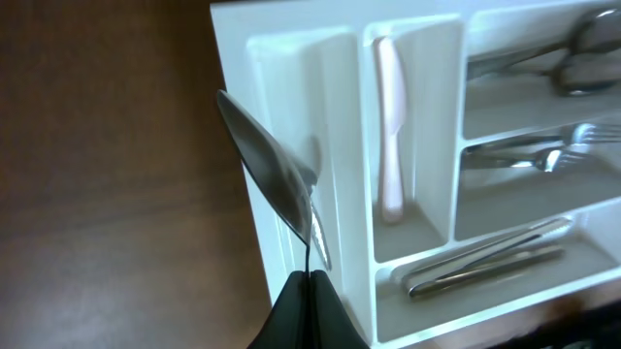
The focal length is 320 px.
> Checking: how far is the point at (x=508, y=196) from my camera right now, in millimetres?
346 millimetres
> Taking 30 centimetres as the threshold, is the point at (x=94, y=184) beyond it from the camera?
no
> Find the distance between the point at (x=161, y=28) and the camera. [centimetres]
22.1 centimetres
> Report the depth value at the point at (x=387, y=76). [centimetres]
26.8 centimetres
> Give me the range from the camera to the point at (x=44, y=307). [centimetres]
27.0 centimetres
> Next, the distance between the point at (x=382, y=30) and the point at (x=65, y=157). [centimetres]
26.0 centimetres
